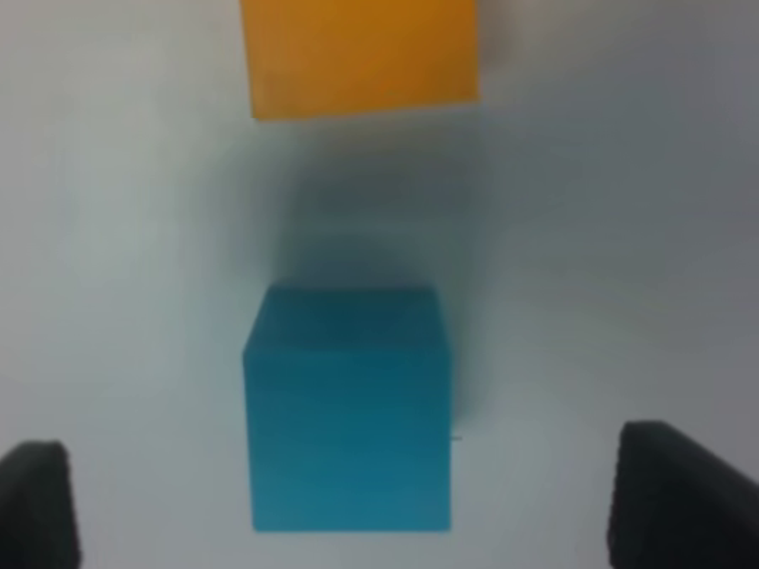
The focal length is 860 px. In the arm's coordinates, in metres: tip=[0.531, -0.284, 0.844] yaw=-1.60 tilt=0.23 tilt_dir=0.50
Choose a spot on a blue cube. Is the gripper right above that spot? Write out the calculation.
Blue cube: at (347, 406)
Spot straight below the gripper: (340, 357)
Gap right in the picture ≈ 0.001 m
Gap up in the picture ≈ -0.010 m
Picture right, in the arm's axes = (cos(yaw), sin(yaw)) = (cos(-1.60), sin(-1.60)) = (-0.029, -1.000)
Picture up, in the arm's axes = (-sin(yaw), cos(yaw)) = (1.000, -0.029)
Move = gap right × picture right + gap up × picture up = 0.001 × (-0.029, -1.000) + (-0.010) × (1.000, -0.029) = (-0.010, -0.001) m
Target = tip + move = (0.531, -0.284) + (-0.010, -0.001) = (0.521, -0.285) m
Distance to move = √((-0.010)² + (-0.001)²) = 0.010 m
Lined up (within 0.02 m)? 0.010 < 0.02, so yes
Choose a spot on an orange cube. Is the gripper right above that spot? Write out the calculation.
Orange cube: at (353, 7)
Spot straight below the gripper: (340, 357)
Gap right in the picture ≈ 0.001 m
Gap up in the picture ≈ 0.066 m
Picture right, in the arm's axes = (cos(yaw), sin(yaw)) = (cos(-1.60), sin(-1.60)) = (-0.029, -1.000)
Picture up, in the arm's axes = (-sin(yaw), cos(yaw)) = (1.000, -0.029)
Move = gap right × picture right + gap up × picture up = 0.001 × (-0.029, -1.000) + 0.066 × (1.000, -0.029) = (0.066, -0.003) m
Target = tip + move = (0.531, -0.284) + (0.066, -0.003) = (0.597, -0.287) m
Distance to move = √(0.066² + (-0.003)²) = 0.066 m
Lined up (within 0.02 m)? 0.066 ≥ 0.02, so no
